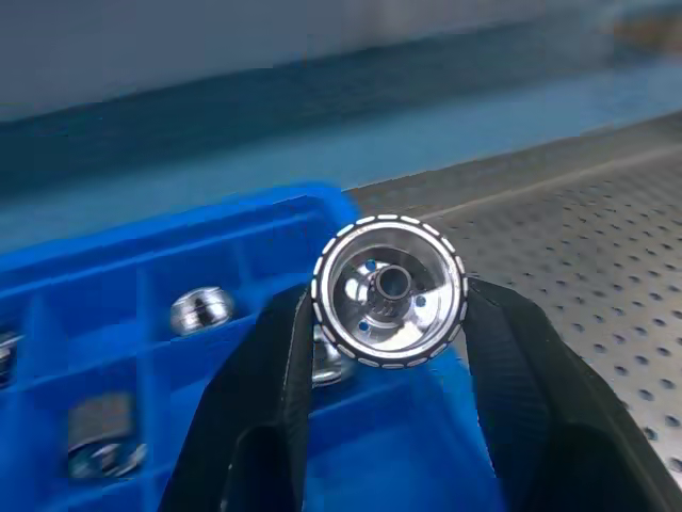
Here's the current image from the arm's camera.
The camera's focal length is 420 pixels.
<question>Looking at this photo, is the spot at (553, 214) farther from the camera than the metal roller seen at (388, 291)?</question>
<answer>Yep</answer>
<question>How far off is the spot at (193, 304) from whoever took this picture (m)? Tell me briefly.</question>
<answer>Roughly 0.217 meters.</answer>
<question>What's the distance to the spot at (454, 425) from the camera position (m)? Tell me briefly.</question>
<answer>Approximately 0.144 meters.</answer>
<question>Camera-to-spot at (299, 326) range (m)? Tell me briefly.</question>
<answer>Around 0.083 meters.</answer>
<question>Along the viewing direction, how far away is the spot at (655, 386) (m)? Tell me briefly.</question>
<answer>I'd estimate 0.214 meters.</answer>
<question>Compute the depth of the spot at (483, 404) in camera coordinates. [m] Tell me briefly.</question>
<answer>Depth: 0.085 meters.</answer>
